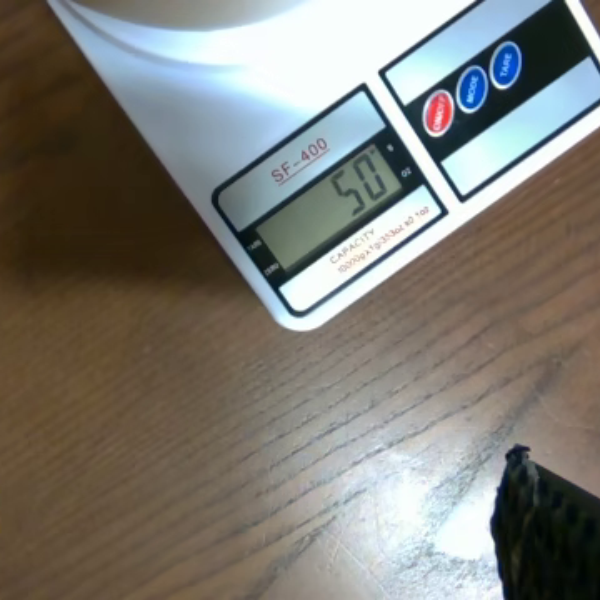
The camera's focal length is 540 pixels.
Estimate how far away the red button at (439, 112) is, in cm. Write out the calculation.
True size: about 1.6 cm
Edges: (439, 90), (439, 135)
Apparent size = 135 - 90 = 45 px
Distance from the camera = focal length * true size / apparent size = 540 * 1.6 / 45 = 19.2 cm
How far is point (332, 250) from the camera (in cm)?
19.6
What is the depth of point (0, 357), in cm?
21.7
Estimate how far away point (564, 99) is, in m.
0.19
